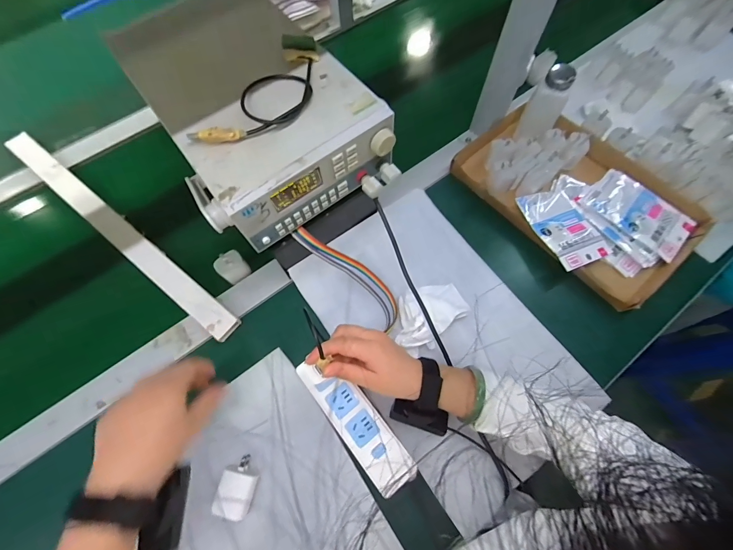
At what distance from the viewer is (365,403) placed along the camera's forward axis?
41.4 centimetres

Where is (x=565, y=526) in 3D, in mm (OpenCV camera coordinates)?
(219, 277, 354)

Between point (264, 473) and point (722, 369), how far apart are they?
4.463 ft

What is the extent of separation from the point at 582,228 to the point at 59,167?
35.49 inches

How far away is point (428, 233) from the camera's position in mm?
528

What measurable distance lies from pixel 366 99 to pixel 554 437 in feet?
1.480

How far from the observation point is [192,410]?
1.049 feet

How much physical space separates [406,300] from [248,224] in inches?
9.35

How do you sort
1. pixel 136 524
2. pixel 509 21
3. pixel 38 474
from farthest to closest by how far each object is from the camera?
pixel 38 474
pixel 509 21
pixel 136 524

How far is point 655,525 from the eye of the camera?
1.038ft

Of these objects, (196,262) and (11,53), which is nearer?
(196,262)

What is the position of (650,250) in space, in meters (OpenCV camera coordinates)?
(0.430, -0.038, 0.487)

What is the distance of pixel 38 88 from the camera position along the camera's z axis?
71.1cm

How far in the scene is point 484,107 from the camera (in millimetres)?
559

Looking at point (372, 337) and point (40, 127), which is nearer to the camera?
point (372, 337)

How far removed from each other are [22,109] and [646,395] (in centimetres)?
182.7

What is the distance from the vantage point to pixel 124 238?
518mm

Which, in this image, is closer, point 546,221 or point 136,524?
point 136,524

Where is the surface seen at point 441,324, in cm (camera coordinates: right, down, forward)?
(10.5, 6.9, 44.7)

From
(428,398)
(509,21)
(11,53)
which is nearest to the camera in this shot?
(428,398)

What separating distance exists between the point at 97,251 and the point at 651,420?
5.184 ft

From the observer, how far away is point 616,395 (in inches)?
41.84

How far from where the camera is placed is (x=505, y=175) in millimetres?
518
